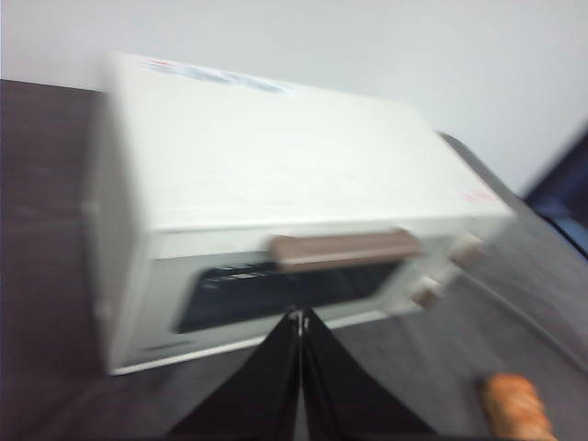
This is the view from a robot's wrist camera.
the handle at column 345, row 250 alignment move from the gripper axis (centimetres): right by 3.1, down by 5.4
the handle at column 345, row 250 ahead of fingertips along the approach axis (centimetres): 16.9
